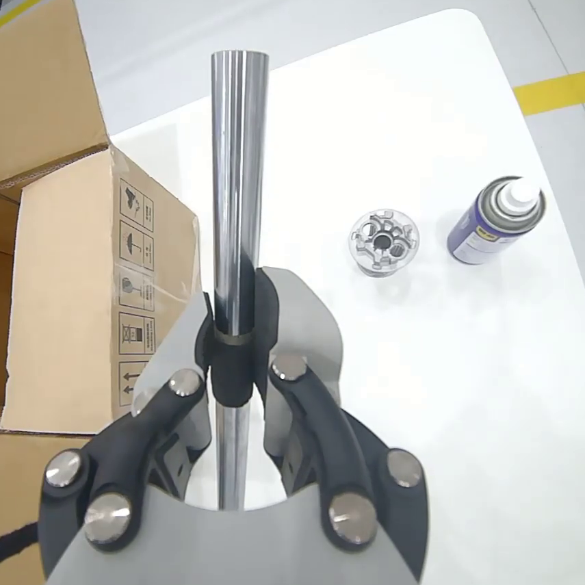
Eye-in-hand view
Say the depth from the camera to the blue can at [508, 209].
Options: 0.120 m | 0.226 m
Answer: 0.226 m
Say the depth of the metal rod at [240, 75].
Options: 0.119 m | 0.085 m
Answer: 0.085 m
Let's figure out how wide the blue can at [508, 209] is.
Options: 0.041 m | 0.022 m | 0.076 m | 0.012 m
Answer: 0.041 m
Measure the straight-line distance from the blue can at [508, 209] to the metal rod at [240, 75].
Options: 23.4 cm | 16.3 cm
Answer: 23.4 cm
